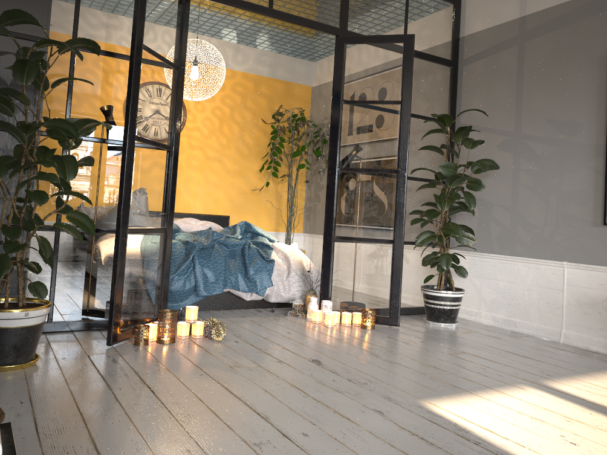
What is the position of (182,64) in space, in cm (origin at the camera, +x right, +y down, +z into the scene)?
(-84, -112, 362)

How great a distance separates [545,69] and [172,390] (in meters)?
3.68

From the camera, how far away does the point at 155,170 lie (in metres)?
3.40

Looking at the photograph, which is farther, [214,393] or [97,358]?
[97,358]

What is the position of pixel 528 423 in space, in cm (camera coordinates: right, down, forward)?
(94, 82, 230)

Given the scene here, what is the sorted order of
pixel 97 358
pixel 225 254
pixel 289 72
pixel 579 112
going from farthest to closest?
pixel 289 72 > pixel 225 254 > pixel 579 112 > pixel 97 358

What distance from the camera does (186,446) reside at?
188 cm

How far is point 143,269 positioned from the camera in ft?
11.1

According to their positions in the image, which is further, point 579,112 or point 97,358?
point 579,112

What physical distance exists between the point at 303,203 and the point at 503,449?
17.9 ft

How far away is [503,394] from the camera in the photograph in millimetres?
2692

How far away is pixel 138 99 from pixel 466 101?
3098 mm

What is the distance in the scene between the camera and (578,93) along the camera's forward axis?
3.98 metres

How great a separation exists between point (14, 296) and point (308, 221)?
442 cm

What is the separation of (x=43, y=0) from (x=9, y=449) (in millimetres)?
2999

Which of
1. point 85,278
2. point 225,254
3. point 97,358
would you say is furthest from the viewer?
point 225,254

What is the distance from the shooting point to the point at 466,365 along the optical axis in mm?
3191

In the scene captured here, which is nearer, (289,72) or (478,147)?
(478,147)

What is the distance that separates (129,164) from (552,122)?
10.5 feet

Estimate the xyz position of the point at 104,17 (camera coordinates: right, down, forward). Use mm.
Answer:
(-1289, -1364, 3386)

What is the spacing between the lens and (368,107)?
426 centimetres

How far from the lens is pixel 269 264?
454cm

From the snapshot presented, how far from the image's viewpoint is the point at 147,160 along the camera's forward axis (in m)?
3.30
